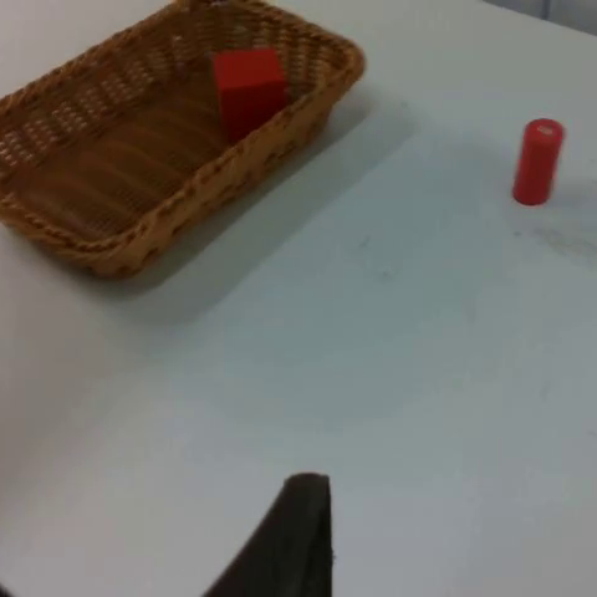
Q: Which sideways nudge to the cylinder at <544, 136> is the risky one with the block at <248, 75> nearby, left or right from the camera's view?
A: left
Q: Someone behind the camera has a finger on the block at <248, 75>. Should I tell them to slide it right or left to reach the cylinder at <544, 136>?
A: right
